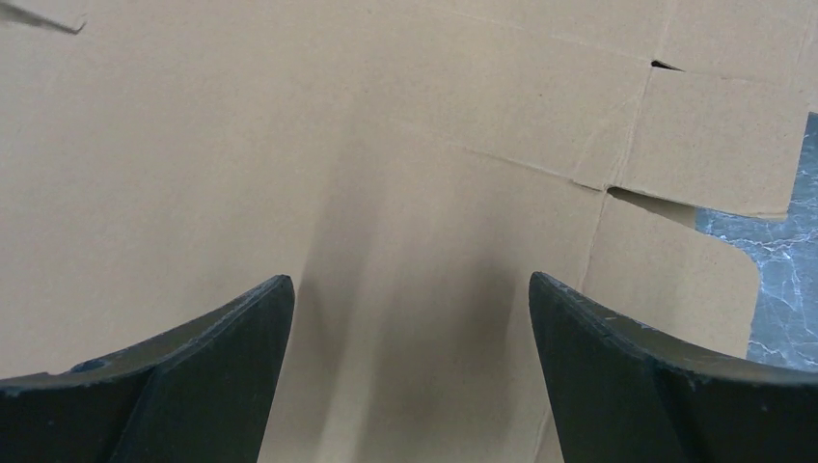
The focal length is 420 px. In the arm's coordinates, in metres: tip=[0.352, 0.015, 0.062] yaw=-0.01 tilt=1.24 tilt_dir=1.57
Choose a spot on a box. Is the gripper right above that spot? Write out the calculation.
Box: at (404, 151)
Where the gripper would land: (411, 293)
Offset right in the image ≈ -0.003 m
Offset up in the image ≈ 0.058 m
Image right, in the arm's axes = (cos(yaw), sin(yaw)) = (cos(-0.01), sin(-0.01)) = (1.000, -0.010)
Image up, in the arm's axes = (-sin(yaw), cos(yaw)) = (0.010, 1.000)
Move = offset right * image right + offset up * image up = -0.003 * (1.000, -0.010) + 0.058 * (0.010, 1.000) = (-0.002, 0.058) m
New position = tip + move = (0.352, 0.015) + (-0.002, 0.058) = (0.350, 0.073) m
Length of the move = sqrt((-0.002)^2 + 0.058^2) = 0.058 m
Lined up (within 0.02 m)? 0.058 >= 0.02, so no
